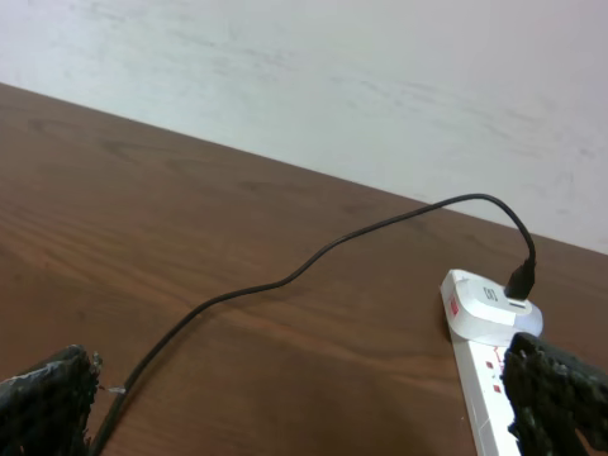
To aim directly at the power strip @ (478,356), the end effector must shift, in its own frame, down.
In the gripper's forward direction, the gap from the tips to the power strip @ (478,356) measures 18 cm.
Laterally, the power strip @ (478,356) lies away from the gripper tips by 15 cm to the right.
